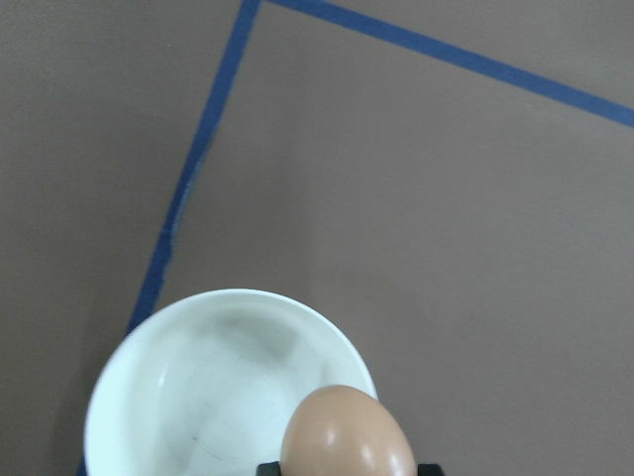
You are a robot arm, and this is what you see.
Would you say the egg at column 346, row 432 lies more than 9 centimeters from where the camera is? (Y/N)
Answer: Y
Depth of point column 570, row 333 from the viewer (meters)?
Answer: Depth: 0.246 meters.
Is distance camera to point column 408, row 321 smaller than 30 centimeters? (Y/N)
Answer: Y
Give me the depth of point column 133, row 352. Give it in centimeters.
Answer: About 20.1 centimeters from the camera.
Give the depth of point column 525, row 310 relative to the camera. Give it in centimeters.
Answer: Roughly 24.5 centimeters.
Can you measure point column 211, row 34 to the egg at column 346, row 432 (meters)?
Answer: About 0.205 meters.
